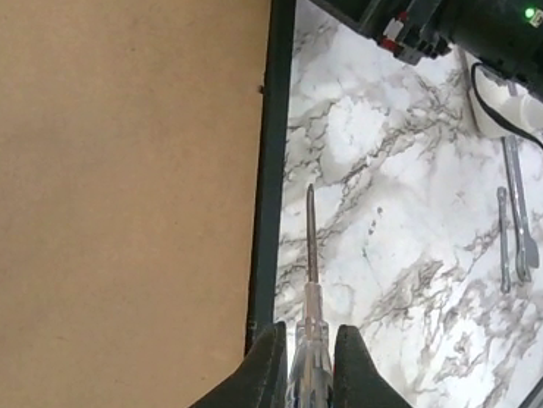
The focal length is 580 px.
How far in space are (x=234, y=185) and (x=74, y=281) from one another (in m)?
0.097

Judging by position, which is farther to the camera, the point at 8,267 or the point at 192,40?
the point at 192,40

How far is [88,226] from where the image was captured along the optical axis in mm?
256

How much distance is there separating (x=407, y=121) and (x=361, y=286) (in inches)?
5.37

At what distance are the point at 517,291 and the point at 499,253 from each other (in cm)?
6.2

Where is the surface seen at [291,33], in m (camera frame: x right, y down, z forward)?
(0.012, -0.097, 0.343)

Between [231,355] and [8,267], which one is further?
[231,355]

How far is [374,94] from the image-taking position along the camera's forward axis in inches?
16.37

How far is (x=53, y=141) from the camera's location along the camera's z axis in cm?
24.8

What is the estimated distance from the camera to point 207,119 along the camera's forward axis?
301 millimetres

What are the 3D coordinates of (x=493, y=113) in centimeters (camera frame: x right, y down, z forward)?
(19.4, -7.9, 49.3)

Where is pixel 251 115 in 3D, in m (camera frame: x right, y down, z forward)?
(-0.010, -0.047, 0.321)

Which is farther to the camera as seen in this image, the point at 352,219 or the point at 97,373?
the point at 352,219

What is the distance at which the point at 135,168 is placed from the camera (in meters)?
0.272

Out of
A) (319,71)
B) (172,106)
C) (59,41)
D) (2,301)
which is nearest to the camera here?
(2,301)

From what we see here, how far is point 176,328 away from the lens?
284 millimetres

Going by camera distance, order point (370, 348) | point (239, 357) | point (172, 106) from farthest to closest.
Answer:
point (370, 348)
point (239, 357)
point (172, 106)

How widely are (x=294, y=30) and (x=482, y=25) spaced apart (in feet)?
0.373

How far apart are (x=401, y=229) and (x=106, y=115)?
0.249m

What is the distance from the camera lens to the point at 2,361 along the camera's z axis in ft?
0.751

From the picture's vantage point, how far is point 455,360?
1.611ft

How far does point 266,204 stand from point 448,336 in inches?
9.90

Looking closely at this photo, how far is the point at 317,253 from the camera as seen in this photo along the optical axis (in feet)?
1.212
